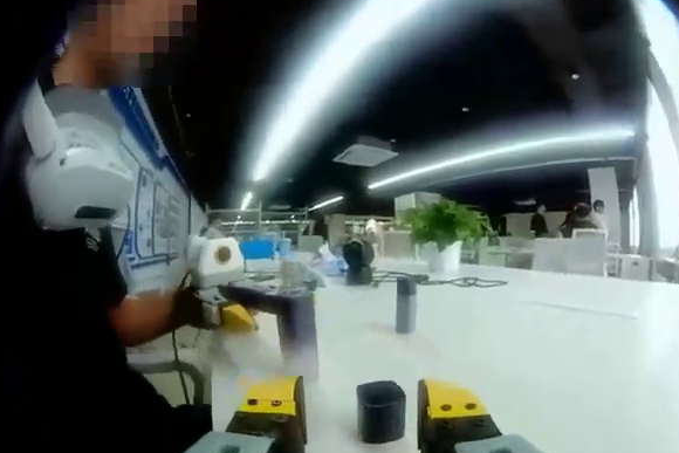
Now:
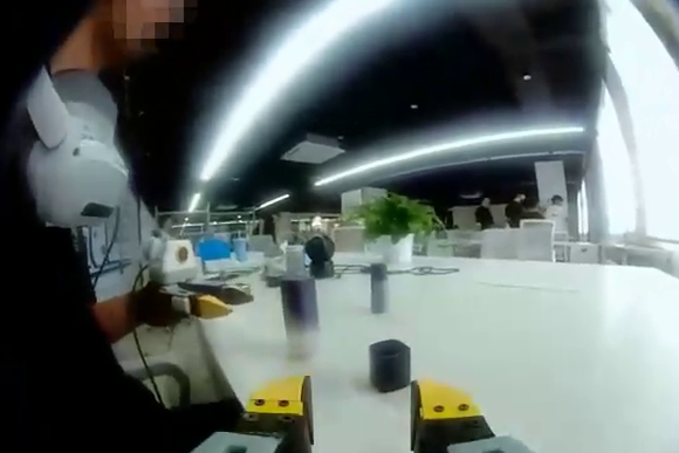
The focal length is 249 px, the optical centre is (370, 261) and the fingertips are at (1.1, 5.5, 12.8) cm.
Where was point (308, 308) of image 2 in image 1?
[302, 324]
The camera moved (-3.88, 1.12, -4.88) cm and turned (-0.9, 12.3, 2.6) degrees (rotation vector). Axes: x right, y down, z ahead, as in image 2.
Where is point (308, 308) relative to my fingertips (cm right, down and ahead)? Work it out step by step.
In image 1: (302, 324)
Lens distortion: small
Without the rotation = (302, 324) rotated by (0.9, -12.3, -2.6) degrees = (244, 330)
Disparity in x = 244 - 308 = -64 px
Pixels from centre = 244 - 370 = -126 px
Depth = (focal length × move right - pixels from centre × move ahead) / disparity = (249 × (-3.88) - (-126) × (-4.88)) / (-64) = (-966.12 - 614.88) / (-64) = -1581 / (-64) = 24.7 cm
Right of the camera ≈ -6.4 cm
Down from the camera ≈ 4.8 cm
Offset = (right, down, depth) - fingertips = (-6.4, 4.8, 24.7) - (1.1, 5.5, 12.8) = (-7.5, -0.7, 11.9) cm
Would the fingertips close on that exact spot? no
